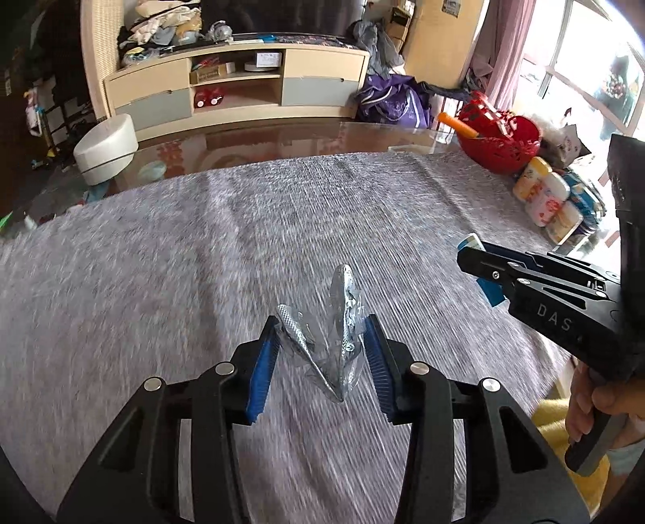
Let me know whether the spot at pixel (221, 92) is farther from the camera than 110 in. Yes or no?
no

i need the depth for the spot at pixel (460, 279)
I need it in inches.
9.3 in

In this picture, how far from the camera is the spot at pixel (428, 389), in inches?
2.4 in

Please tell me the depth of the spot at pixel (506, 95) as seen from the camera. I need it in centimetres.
106.1 cm

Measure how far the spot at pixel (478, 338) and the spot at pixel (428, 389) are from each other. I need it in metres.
0.182 m

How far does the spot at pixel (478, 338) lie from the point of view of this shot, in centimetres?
19.6 cm

